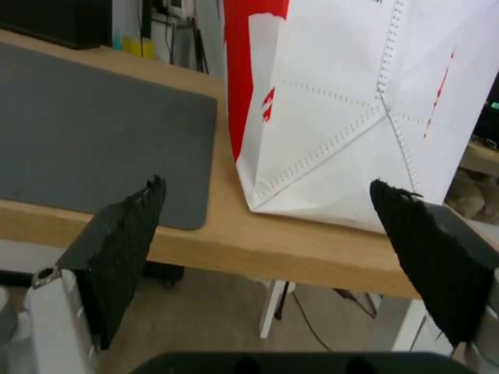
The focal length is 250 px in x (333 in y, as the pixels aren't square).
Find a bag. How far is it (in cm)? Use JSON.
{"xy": [352, 92], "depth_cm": 21.4}
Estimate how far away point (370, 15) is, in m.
0.199
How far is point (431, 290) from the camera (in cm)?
8.9
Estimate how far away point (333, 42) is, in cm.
20.5
